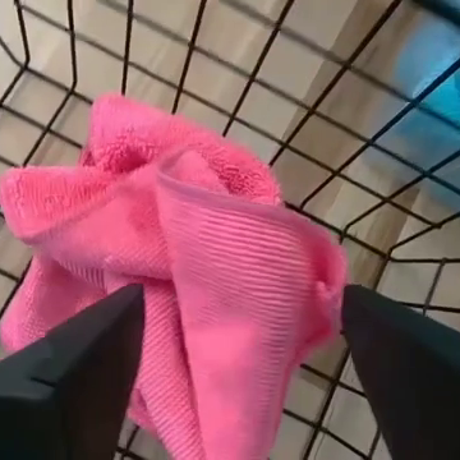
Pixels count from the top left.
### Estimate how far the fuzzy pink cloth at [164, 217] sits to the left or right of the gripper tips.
From here, 2.8 cm to the left.

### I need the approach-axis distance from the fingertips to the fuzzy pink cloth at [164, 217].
Around 5.0 cm to go.

